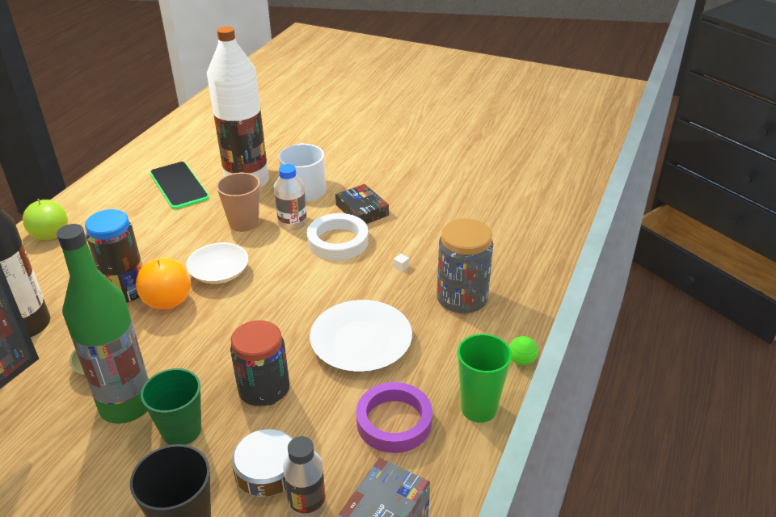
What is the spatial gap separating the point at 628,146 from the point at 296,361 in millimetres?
564

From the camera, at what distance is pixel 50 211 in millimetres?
1354

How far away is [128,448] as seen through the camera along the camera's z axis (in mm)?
1026

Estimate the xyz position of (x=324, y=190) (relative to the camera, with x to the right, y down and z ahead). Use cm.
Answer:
(-12.4, -13.3, 150.1)

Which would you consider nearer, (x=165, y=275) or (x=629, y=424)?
(x=165, y=275)

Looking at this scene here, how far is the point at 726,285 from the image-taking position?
2.177 m

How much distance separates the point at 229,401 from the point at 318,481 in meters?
0.240

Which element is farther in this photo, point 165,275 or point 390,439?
point 165,275

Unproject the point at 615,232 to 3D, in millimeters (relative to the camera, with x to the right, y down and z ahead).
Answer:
(306, -35, 1037)

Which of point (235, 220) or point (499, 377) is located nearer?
point (499, 377)

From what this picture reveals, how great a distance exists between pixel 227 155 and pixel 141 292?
372 mm

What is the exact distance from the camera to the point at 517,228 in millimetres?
1410

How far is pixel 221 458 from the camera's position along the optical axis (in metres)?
1.013

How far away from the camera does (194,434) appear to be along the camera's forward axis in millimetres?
1028

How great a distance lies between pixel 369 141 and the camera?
1.660m

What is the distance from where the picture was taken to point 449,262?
1170 mm

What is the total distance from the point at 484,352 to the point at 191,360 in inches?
17.30
